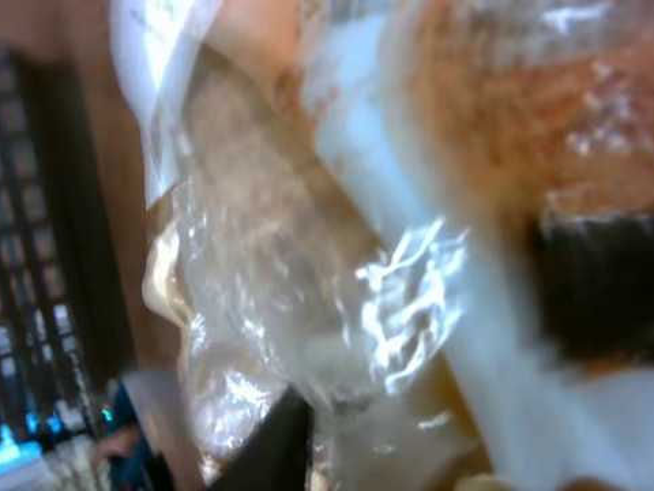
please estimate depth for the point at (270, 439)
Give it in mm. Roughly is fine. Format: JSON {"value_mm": 68}
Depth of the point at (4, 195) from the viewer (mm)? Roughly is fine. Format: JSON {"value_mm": 377}
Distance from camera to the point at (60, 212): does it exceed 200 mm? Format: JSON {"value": true}
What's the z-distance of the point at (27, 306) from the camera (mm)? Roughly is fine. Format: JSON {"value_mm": 409}
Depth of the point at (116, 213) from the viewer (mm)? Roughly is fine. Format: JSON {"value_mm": 359}
